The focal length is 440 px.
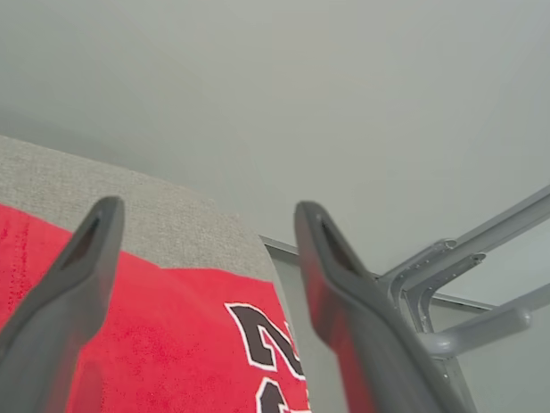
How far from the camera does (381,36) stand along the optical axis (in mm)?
532

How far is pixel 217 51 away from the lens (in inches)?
20.09

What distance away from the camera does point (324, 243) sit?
0.309 feet

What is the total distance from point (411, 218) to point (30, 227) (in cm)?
75.5

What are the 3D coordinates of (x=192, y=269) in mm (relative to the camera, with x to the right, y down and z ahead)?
(-54, 40, 281)

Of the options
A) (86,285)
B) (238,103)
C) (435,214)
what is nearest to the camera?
(86,285)

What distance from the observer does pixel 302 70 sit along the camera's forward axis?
553mm

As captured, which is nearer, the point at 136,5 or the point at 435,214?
the point at 136,5

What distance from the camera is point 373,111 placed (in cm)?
62.7

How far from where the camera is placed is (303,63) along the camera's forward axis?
54.4 cm

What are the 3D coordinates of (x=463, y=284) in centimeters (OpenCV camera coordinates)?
(38.5, 15.8, 97.1)

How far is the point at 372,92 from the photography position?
59.9cm

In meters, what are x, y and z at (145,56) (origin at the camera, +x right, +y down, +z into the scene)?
(-0.154, -0.181, 0.497)

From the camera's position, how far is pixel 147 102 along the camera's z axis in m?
0.550

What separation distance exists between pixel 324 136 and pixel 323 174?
8.6cm

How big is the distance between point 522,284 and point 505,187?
0.195 meters

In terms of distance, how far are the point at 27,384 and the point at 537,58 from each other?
0.687 metres

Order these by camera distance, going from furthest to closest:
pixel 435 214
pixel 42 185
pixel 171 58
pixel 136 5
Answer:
pixel 435 214, pixel 171 58, pixel 136 5, pixel 42 185

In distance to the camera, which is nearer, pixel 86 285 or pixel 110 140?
pixel 86 285

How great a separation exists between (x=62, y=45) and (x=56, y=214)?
0.308m

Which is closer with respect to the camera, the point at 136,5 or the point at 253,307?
the point at 253,307

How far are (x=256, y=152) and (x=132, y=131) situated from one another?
185 mm

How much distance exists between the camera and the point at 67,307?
0.235ft
